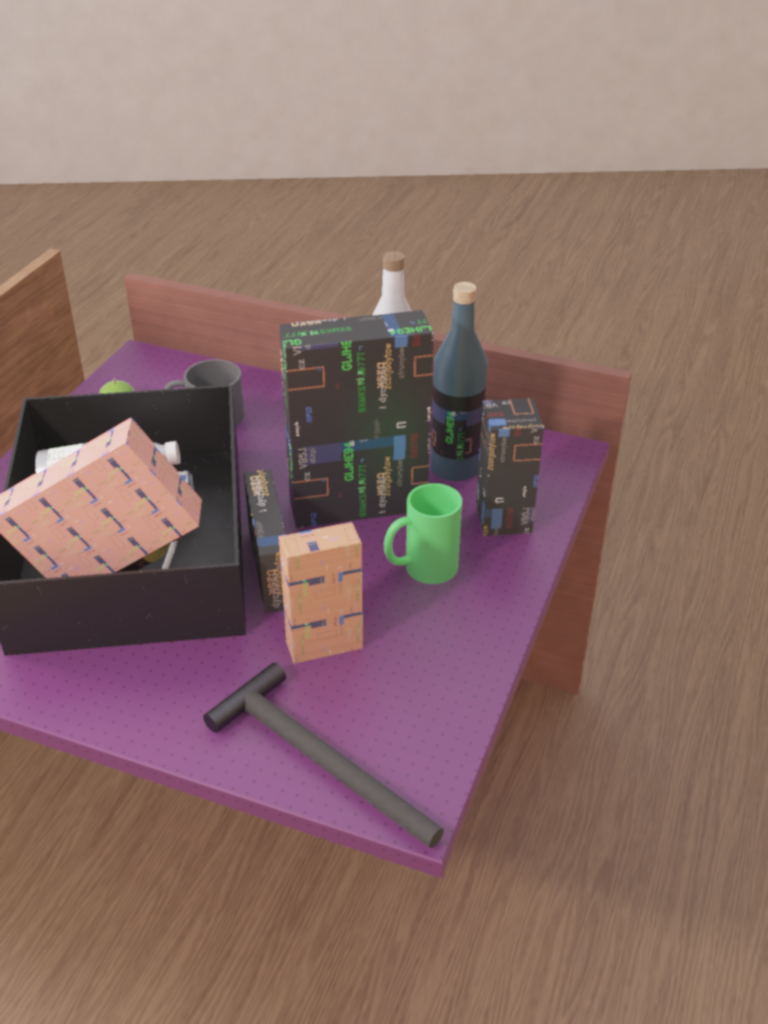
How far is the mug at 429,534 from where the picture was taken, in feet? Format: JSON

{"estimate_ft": 4.9}

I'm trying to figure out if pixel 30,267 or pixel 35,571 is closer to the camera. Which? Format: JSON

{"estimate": "pixel 35,571"}

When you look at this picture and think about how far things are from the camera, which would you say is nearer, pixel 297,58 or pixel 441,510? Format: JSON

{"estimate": "pixel 441,510"}

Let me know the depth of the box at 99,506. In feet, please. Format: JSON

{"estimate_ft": 4.5}

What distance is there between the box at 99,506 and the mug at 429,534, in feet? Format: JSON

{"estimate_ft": 1.4}

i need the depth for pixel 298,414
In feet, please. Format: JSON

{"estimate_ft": 4.9}

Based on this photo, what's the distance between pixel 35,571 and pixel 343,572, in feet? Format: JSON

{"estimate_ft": 1.5}

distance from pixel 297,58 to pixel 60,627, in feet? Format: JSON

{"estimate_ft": 9.5}

